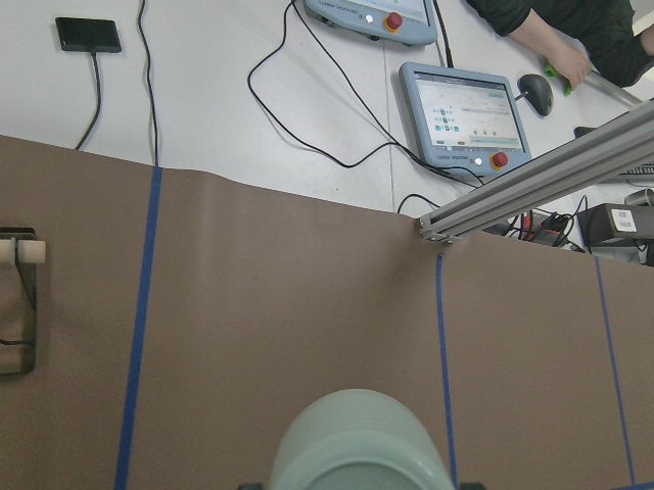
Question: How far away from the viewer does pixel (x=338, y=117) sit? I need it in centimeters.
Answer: roughly 81.6 cm

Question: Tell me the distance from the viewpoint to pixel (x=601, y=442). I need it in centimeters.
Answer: roughly 76.1 cm

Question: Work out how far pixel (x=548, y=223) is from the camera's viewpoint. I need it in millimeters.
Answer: roughly 934 mm

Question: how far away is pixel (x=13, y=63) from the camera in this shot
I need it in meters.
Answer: roughly 0.580 m

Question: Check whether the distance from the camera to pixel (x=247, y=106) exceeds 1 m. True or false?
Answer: false

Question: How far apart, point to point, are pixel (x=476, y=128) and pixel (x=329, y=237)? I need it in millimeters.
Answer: roughly 495 mm

